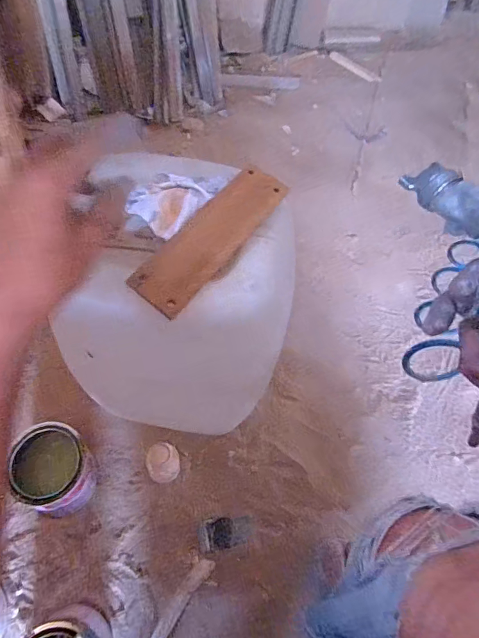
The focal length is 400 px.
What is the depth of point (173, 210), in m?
0.403
